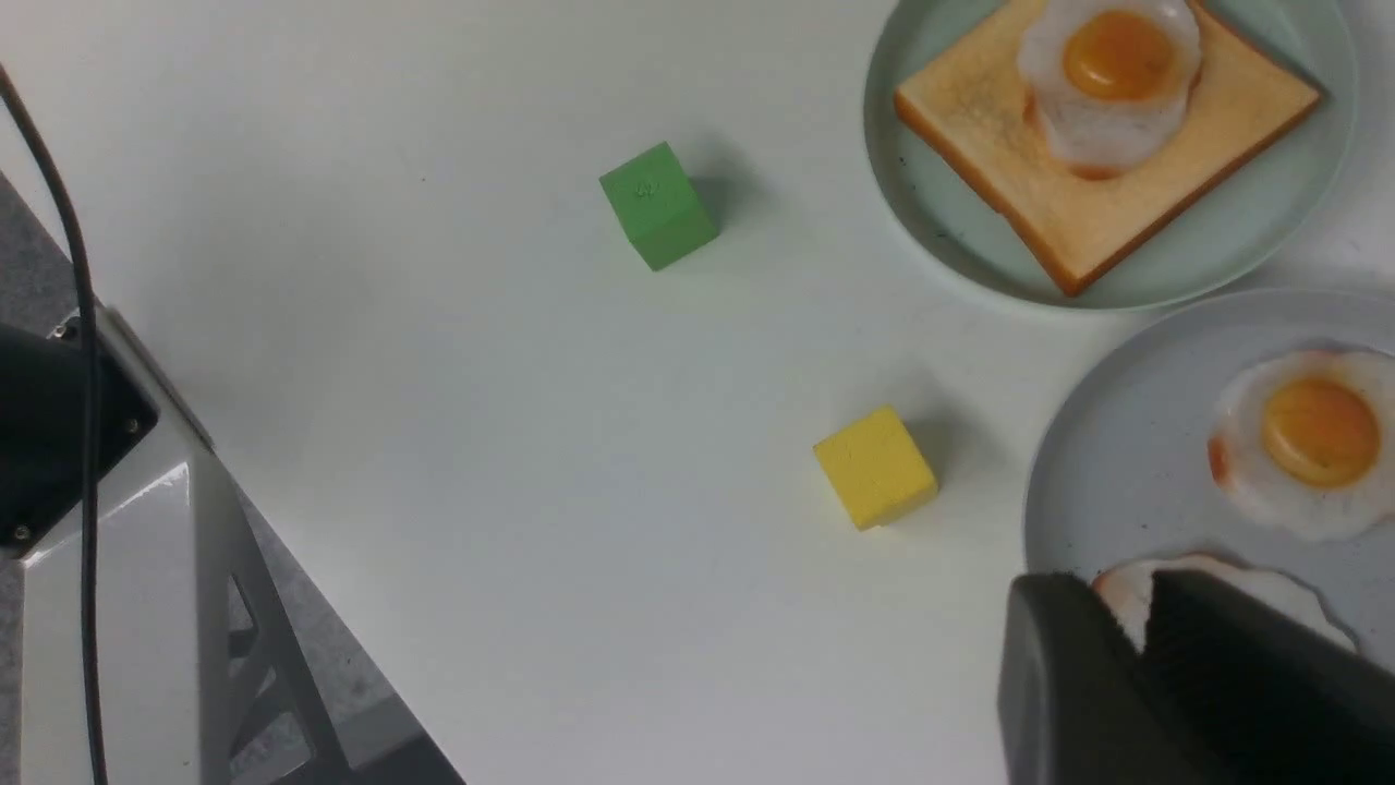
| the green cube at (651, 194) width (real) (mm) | 34 |
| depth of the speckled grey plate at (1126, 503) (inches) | 14.8 |
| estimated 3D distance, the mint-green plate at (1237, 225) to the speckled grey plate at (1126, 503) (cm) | 12.0 |
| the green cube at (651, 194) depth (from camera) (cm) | 42.6 |
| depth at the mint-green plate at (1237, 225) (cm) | 39.2 |
